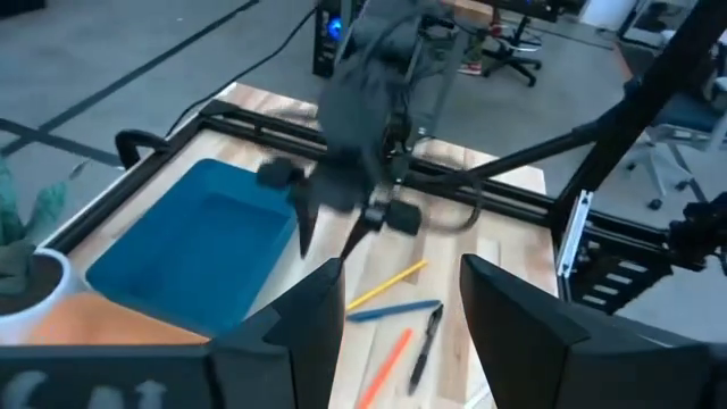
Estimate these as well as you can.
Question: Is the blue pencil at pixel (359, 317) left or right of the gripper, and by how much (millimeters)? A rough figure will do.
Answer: left: 22

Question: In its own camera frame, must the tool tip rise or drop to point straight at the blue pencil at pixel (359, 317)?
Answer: down

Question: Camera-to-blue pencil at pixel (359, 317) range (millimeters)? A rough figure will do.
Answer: 518

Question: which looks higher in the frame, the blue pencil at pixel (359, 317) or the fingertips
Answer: the fingertips

